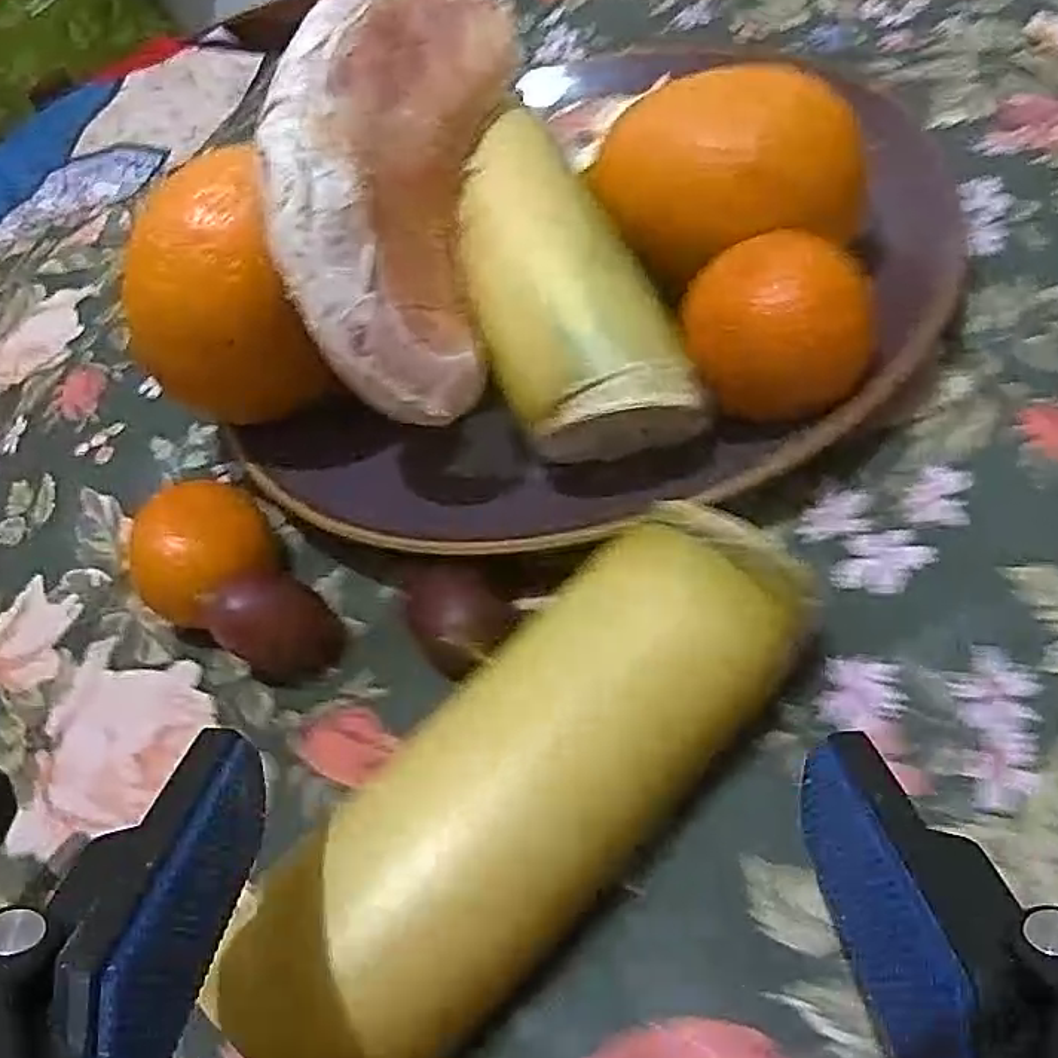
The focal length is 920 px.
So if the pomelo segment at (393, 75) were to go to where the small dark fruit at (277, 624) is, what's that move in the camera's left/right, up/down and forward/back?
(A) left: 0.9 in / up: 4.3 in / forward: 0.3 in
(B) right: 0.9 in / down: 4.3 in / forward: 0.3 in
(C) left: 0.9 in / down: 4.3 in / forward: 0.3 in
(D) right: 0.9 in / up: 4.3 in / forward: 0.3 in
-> C
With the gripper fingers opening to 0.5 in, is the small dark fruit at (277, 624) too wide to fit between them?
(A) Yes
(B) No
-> A
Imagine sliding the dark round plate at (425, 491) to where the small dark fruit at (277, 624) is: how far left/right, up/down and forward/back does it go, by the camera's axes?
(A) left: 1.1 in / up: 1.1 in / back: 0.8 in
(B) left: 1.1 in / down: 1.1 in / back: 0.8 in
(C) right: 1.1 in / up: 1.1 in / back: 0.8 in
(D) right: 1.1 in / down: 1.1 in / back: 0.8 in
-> B
